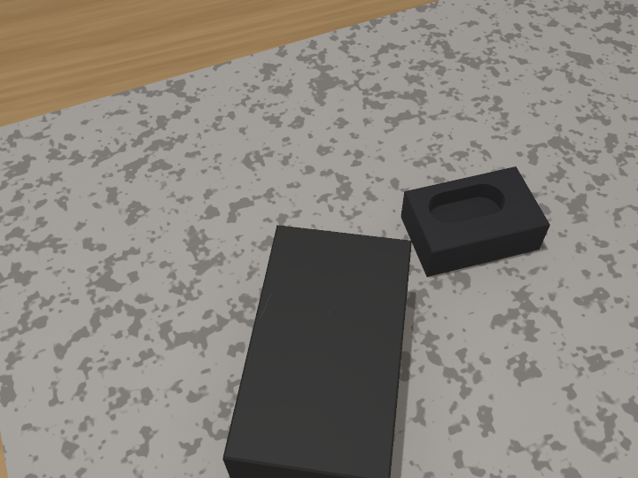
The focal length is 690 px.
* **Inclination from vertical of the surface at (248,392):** 90°
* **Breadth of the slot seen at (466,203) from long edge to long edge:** 2.0 cm
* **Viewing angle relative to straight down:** 35°
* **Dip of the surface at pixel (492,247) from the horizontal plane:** 90°
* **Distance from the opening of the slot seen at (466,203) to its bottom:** 1.0 cm
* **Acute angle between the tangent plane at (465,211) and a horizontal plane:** 0°
